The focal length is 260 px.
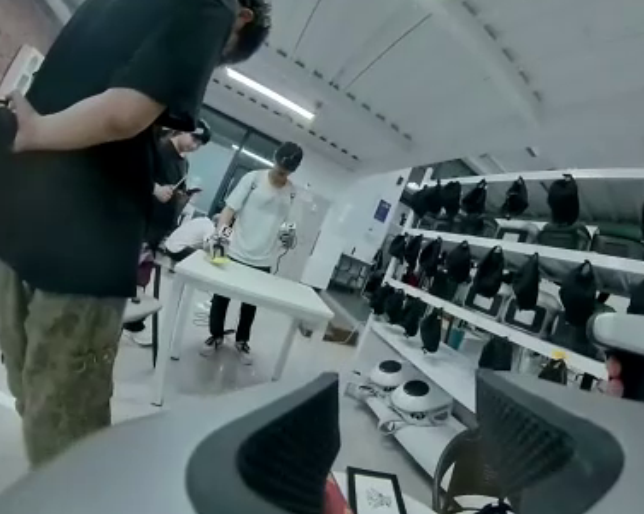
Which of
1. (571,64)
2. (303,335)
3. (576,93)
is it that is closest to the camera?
(571,64)

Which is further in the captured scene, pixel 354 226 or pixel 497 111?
pixel 354 226

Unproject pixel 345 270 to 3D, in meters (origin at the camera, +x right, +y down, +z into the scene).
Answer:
(0.466, 0.275, 5.204)

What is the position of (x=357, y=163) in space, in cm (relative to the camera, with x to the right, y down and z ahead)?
(64.3, -186.3, 491.9)

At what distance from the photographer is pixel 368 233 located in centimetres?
526.7

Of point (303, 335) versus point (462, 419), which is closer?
point (462, 419)

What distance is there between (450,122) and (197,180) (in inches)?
160.12

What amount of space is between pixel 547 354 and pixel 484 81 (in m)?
2.195

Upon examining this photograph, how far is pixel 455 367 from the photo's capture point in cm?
139.4

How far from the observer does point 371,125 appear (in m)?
3.135

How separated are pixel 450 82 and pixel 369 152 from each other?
2.547 metres

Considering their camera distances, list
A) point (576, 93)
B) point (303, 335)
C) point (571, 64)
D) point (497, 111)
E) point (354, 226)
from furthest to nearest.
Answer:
point (354, 226) → point (303, 335) → point (497, 111) → point (576, 93) → point (571, 64)

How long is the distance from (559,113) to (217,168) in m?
4.912

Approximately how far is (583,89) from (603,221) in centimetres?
111.2

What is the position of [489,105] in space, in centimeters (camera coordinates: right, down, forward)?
(148.3, -148.1, 184.9)

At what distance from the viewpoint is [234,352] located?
84.19 inches

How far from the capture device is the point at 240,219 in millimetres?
1914

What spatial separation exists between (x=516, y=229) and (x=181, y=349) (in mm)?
2449

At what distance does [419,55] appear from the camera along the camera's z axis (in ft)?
5.785

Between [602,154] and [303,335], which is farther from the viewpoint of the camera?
[303,335]

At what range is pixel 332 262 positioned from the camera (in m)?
4.949

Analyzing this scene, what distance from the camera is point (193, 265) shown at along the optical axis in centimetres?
131.7

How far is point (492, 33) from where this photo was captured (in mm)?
1165
